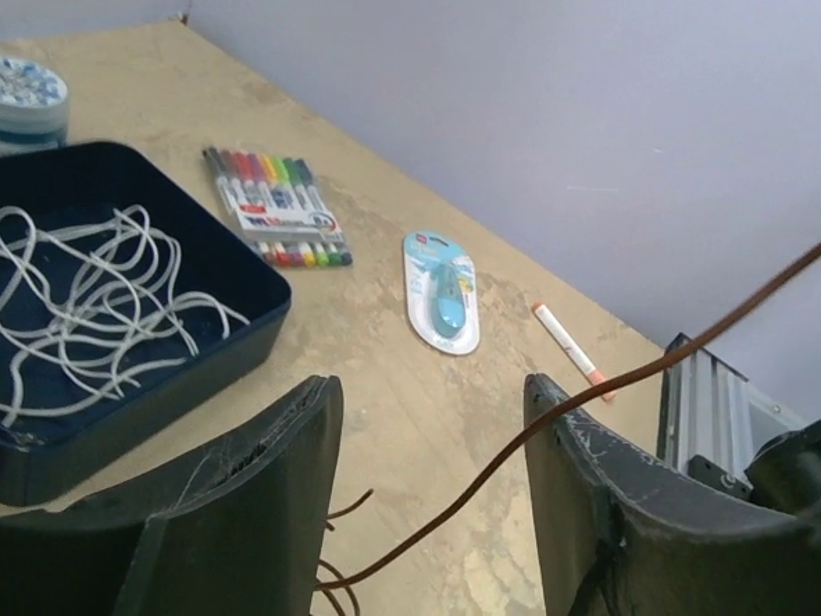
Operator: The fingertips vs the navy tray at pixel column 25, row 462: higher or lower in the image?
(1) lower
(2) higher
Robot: (2) higher
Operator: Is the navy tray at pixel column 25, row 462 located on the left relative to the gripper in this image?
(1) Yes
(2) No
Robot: (1) Yes
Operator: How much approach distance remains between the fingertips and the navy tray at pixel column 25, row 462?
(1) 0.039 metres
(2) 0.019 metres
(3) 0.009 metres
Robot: (1) 0.039 metres
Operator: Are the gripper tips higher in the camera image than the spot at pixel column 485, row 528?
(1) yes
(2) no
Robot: (1) yes
